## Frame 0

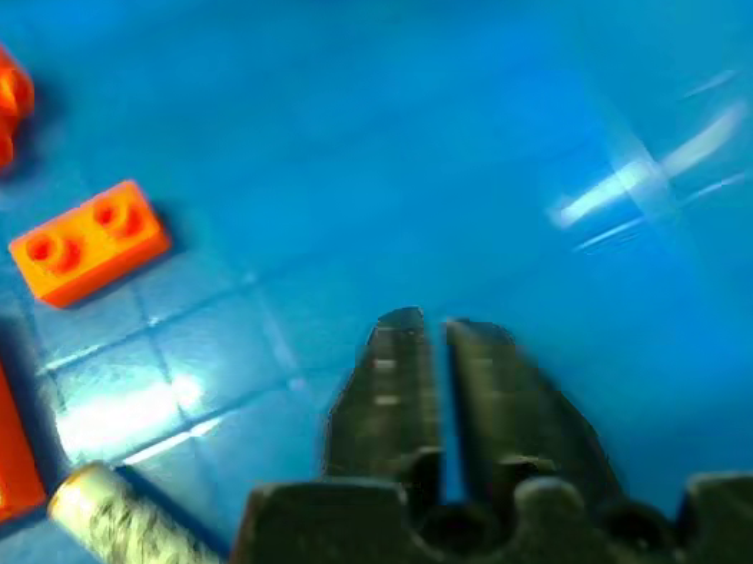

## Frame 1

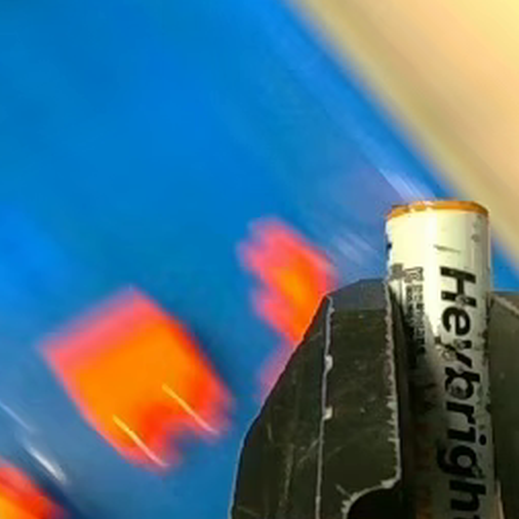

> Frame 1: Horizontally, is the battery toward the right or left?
right
